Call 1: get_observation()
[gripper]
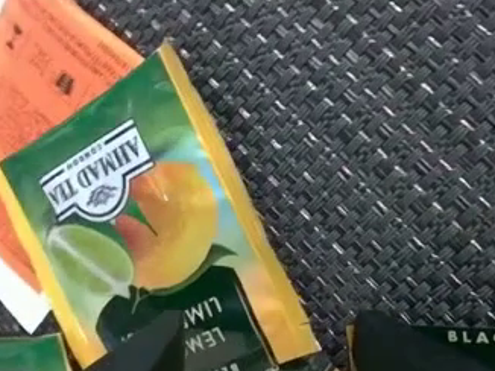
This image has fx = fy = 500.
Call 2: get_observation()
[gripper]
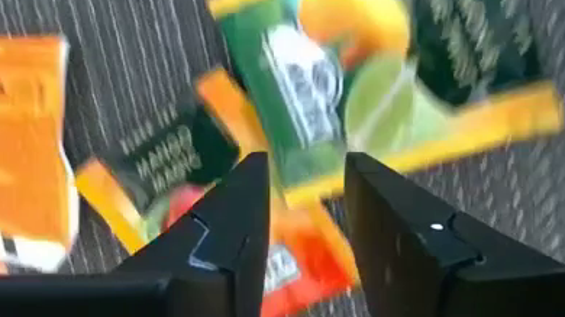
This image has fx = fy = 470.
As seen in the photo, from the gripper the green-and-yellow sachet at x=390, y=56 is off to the right.
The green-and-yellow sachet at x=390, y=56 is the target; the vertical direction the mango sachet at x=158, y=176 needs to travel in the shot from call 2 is up.
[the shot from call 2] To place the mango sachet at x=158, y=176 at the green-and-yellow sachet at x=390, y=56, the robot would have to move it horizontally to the right in the image.
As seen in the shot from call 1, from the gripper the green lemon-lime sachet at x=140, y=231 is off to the left.
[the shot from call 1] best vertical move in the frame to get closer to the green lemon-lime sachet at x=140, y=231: up
